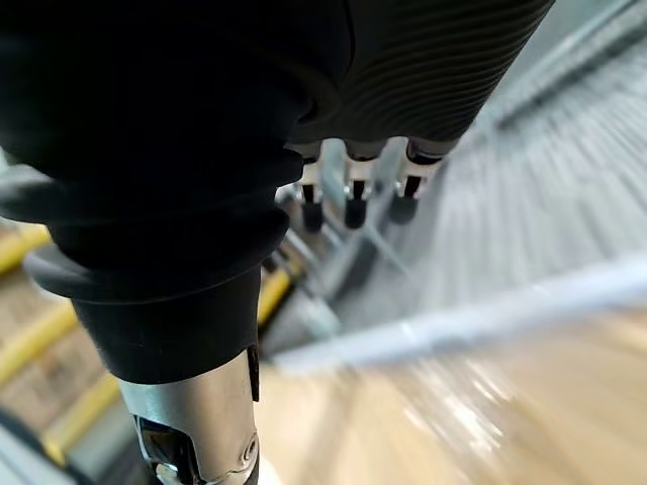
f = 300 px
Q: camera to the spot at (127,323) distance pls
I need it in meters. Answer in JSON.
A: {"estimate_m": 0.063}
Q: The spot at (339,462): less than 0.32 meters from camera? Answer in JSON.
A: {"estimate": true}
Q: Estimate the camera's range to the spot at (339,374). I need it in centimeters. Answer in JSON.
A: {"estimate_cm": 21.6}
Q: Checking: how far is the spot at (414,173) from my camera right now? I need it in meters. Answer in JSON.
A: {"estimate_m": 0.137}
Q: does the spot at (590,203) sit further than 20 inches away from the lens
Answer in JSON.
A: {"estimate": true}
